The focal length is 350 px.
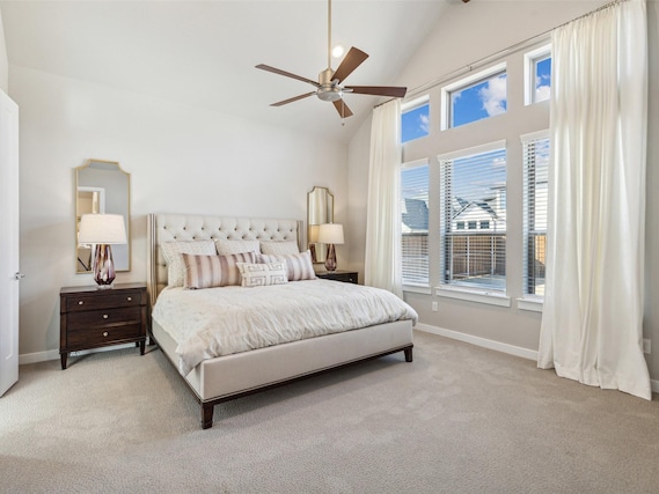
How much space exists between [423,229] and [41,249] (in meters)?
4.31

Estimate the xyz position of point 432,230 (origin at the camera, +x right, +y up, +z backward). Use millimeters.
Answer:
(1341, 210, -4545)

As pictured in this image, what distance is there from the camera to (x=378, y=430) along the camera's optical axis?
2185 mm

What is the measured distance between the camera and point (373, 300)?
3.22 meters

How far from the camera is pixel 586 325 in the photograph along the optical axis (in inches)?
115

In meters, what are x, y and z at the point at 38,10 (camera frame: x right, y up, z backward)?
(-2.53, 2.06, -3.17)

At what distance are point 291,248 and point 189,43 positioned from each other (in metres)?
2.59

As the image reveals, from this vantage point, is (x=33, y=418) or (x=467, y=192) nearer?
(x=33, y=418)

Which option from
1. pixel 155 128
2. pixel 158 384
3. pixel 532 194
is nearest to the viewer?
pixel 158 384

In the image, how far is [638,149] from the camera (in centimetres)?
267

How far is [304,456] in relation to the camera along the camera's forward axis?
6.37 feet

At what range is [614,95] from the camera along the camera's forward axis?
2.78 meters

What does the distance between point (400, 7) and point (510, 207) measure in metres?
2.62

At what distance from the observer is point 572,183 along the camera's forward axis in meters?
3.06

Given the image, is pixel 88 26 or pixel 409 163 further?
pixel 409 163

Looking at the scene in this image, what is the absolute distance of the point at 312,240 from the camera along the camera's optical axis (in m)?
5.52

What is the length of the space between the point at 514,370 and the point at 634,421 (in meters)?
0.98

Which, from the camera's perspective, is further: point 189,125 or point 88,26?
point 189,125

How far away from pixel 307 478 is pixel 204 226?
3.39m

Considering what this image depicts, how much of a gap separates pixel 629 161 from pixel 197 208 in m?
4.41

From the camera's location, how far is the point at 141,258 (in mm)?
4146

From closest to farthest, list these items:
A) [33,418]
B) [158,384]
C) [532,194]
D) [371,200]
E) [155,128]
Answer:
[33,418], [158,384], [532,194], [155,128], [371,200]

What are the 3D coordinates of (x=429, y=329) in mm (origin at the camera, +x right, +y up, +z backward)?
(1302, -1072, -4566)
